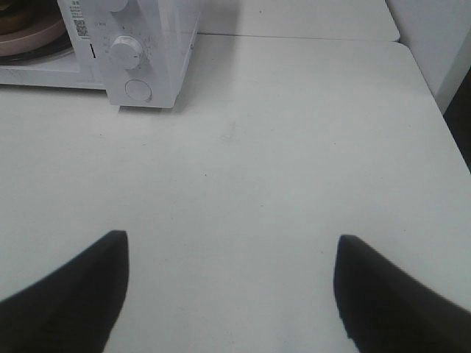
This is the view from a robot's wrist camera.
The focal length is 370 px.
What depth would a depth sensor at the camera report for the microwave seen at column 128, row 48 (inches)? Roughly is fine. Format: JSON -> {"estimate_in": 17}
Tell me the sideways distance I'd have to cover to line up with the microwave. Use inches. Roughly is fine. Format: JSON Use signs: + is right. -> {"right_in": -5}
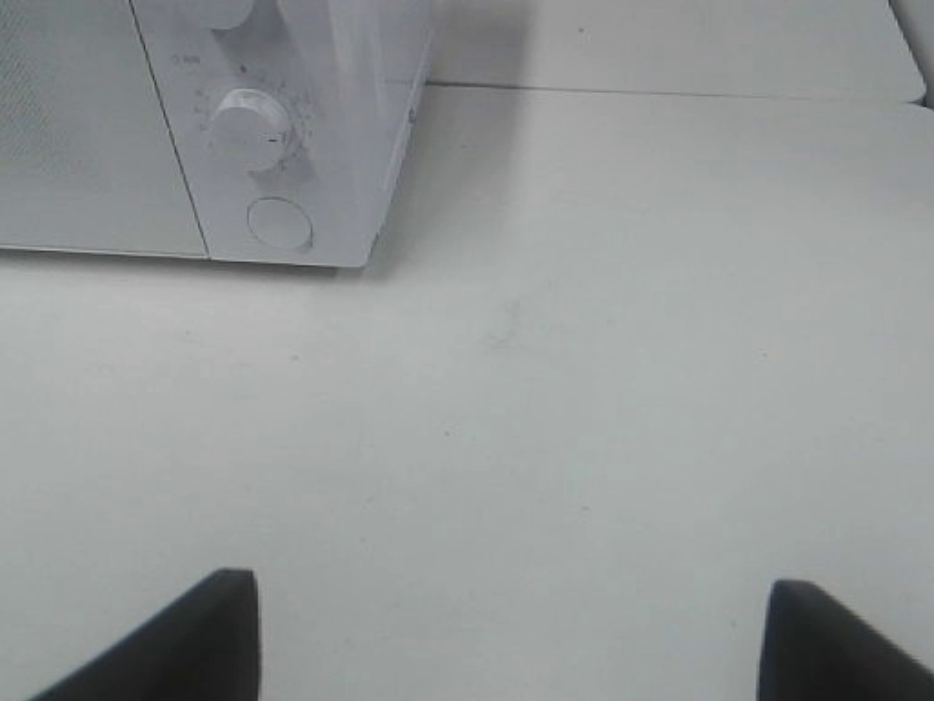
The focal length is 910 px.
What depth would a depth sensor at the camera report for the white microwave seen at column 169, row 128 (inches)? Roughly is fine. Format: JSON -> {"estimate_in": 18}
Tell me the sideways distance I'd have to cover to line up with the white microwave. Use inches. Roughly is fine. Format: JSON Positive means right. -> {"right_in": -7}
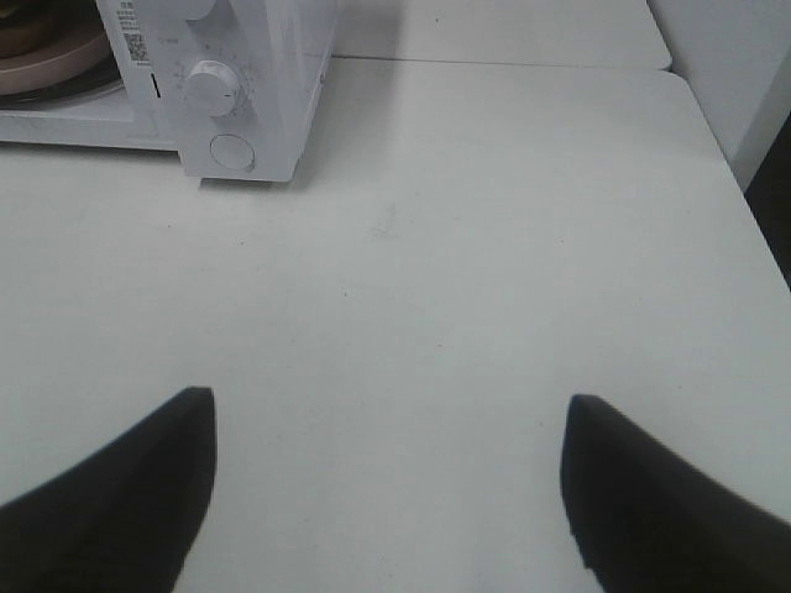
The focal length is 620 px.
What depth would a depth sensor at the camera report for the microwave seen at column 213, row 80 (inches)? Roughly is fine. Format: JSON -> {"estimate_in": 17}
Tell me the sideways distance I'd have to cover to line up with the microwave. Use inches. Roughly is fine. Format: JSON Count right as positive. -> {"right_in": -5}
